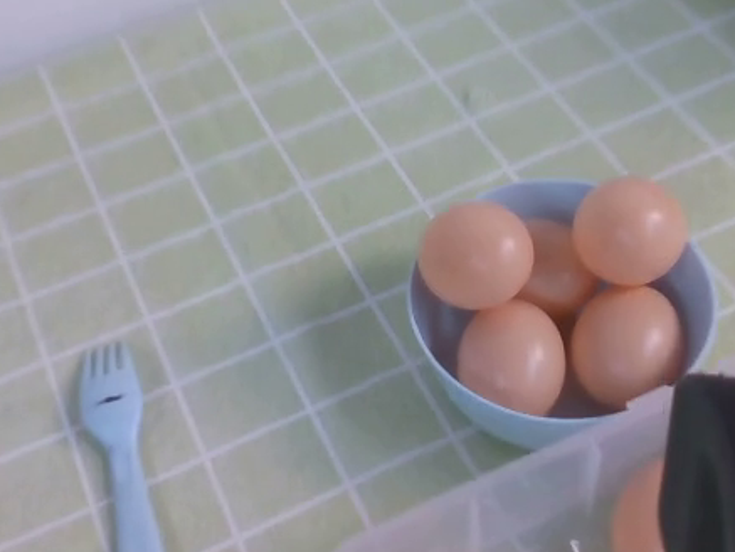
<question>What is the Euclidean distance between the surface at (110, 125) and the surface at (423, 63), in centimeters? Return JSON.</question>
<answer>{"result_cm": 18.7}</answer>
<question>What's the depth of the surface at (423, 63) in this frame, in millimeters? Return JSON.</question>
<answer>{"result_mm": 603}</answer>
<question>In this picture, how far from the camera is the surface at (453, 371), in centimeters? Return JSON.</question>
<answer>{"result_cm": 42.9}</answer>
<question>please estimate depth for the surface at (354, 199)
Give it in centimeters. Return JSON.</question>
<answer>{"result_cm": 53.9}</answer>
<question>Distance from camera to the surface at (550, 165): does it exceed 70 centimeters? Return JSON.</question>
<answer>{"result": false}</answer>
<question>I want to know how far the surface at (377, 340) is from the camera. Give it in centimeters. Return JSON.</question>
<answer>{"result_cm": 48.1}</answer>
